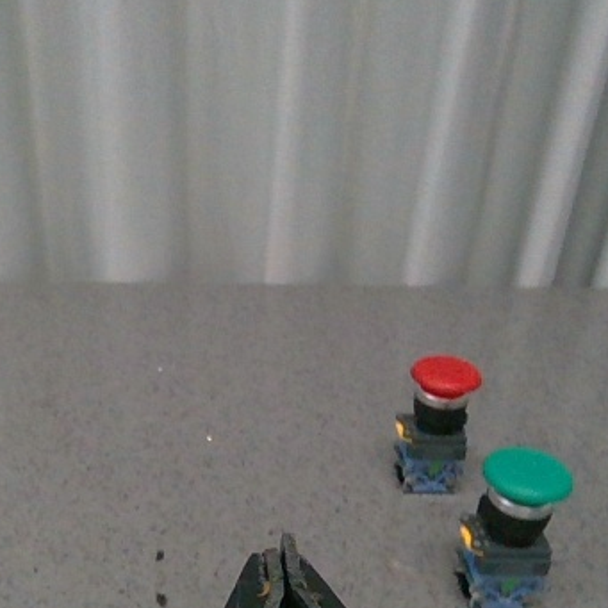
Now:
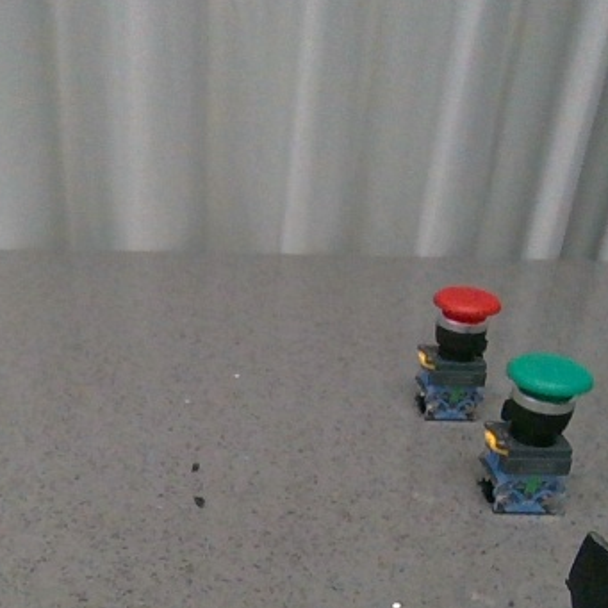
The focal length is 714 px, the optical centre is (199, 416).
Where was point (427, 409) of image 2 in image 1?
[405, 481]
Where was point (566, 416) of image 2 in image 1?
[543, 520]
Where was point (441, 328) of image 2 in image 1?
[419, 402]
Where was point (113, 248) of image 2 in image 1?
[91, 279]
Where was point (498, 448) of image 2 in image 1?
[473, 548]
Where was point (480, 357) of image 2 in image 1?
[460, 430]
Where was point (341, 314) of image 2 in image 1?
[322, 359]
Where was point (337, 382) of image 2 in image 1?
[314, 445]
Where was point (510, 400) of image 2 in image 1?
[486, 497]
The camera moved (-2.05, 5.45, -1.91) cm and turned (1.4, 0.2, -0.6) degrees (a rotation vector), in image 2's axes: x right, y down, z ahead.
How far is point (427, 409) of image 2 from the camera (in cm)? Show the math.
Same point in image 1: (405, 481)
Lens distortion: small
Corrected for the turn = (405, 481) rotated by (-1.4, -0.2, 0.6) degrees = (402, 501)
Shift in y = 501 - 409 = 92 px
Pixels from centre = 501 - 416 = 85 px
Depth = (focal length * move down - pixels from centre * move ahead) / shift = (714 * 5.45 - 85 * (-1.91)) / 92 = (3891.3 - (-162.35)) / 92 = 4053.65 / 92 = 44.1 cm
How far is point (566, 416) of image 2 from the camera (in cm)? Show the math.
Same point in image 1: (543, 520)
Lens distortion: small
Corrected for the turn = (543, 520) rotated by (-1.4, -0.2, 0.6) degrees = (540, 541)
Shift in y = 541 - 416 = 125 px
Pixels from centre = 541 - 416 = 125 px
Depth = (focal length * move down - pixels from centre * move ahead) / shift = (714 * 5.45 - 125 * (-1.91)) / 125 = (3891.3 - (-238.75)) / 125 = 4130.05 / 125 = 33.0 cm
